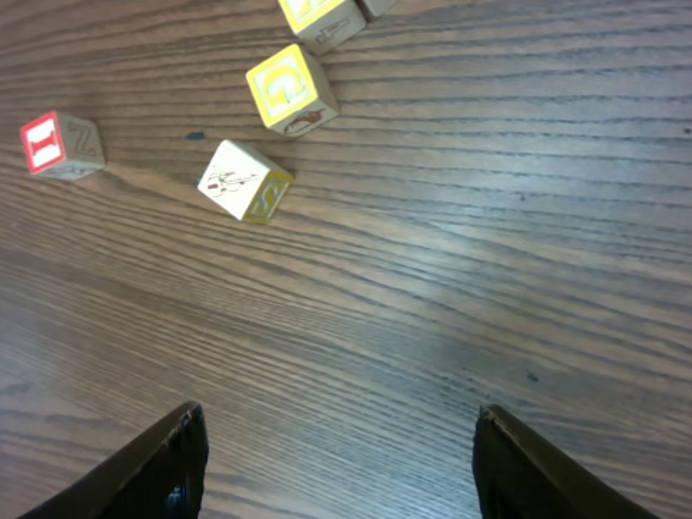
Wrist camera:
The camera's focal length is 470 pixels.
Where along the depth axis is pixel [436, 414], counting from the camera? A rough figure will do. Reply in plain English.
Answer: Around 23 cm.
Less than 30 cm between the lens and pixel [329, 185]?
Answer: Yes
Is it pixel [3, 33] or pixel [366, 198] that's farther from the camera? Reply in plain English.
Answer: Pixel [3, 33] lies farther out.
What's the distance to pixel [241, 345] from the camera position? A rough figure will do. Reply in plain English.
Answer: Pixel [241, 345] sits about 26 cm away.
